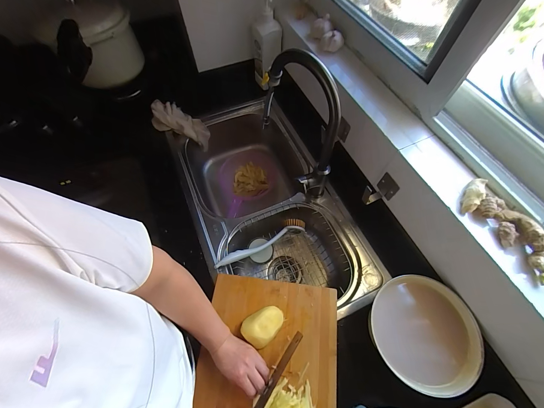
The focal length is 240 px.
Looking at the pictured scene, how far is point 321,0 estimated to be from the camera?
693 mm

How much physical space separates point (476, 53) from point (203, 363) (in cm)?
77.0

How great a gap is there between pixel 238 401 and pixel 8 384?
428 millimetres

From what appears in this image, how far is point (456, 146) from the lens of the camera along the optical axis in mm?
486

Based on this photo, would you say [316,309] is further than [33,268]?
Yes

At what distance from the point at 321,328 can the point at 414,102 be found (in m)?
0.54

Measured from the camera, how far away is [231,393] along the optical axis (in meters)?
0.48

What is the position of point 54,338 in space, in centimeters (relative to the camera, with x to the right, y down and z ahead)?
(-17.8, 11.0, 19.5)

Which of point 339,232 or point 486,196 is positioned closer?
point 486,196

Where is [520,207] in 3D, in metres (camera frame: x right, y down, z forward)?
(0.438, 0.006, 0.421)

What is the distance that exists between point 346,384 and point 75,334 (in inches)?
23.03

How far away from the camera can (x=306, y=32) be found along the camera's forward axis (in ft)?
2.27

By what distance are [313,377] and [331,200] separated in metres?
0.43

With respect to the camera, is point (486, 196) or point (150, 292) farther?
point (486, 196)

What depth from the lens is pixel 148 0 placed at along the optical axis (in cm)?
75.9

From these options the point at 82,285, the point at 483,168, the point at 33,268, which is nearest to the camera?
the point at 33,268

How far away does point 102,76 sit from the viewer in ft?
2.42

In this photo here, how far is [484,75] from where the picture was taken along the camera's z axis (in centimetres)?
51.0

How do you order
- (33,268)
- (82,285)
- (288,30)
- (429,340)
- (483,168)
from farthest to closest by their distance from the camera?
(288,30) → (429,340) → (483,168) → (82,285) → (33,268)

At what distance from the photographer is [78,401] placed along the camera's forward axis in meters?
0.21

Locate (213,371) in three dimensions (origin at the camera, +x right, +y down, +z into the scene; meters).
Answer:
(-0.125, 0.354, 0.503)

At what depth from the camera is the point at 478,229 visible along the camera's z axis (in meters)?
0.43

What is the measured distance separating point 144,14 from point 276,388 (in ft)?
3.88
